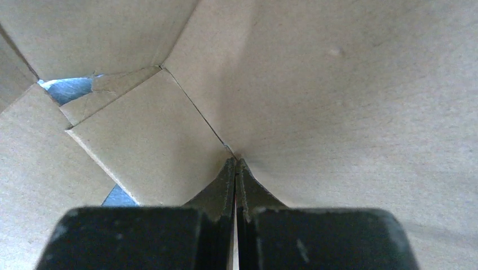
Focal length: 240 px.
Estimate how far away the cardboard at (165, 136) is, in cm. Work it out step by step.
Actual size ≈ 5.8 cm
Opposite edges: (112, 177), (198, 113)
Apparent size = √((198 − 112)² + (177 − 113)²) = 107 px
Distance from the camera = focal length × actual size ÷ apparent size = 240 × 5.8 ÷ 107 = 13.0 cm
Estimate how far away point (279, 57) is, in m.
0.099
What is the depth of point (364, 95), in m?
0.088
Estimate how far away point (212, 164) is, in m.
0.147
